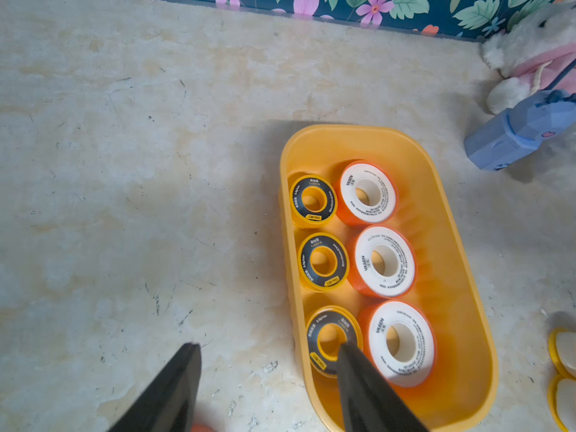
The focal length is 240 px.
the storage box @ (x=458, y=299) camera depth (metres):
0.223
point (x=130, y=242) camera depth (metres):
0.225
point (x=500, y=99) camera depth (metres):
0.390
